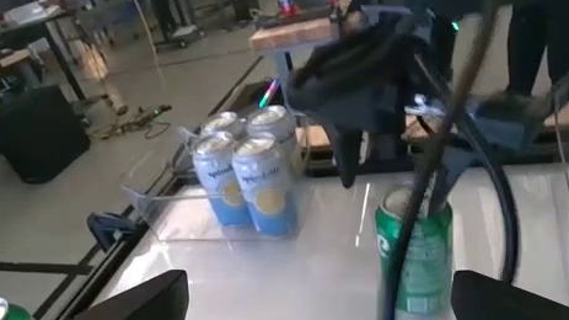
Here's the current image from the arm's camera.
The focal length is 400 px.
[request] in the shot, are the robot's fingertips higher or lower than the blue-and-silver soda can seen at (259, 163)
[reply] lower
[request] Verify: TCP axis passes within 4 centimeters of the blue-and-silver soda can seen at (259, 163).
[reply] no
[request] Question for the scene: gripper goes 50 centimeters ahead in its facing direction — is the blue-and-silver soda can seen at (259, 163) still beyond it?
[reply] no
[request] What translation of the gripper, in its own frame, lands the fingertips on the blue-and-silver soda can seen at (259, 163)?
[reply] left: 4.6 centimeters; down: 4.2 centimeters; forward: 36.9 centimeters
